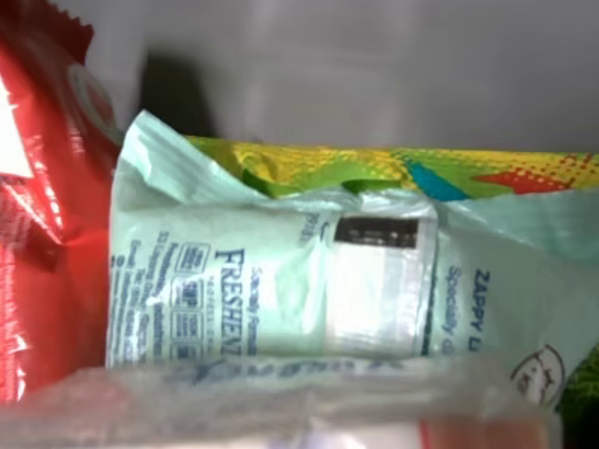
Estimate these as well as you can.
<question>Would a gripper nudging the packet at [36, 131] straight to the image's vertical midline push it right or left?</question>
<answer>right</answer>
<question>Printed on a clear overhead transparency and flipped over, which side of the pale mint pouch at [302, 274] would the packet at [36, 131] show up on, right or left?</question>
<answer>right</answer>
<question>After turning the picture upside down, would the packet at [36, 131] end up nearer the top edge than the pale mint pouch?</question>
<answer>no</answer>
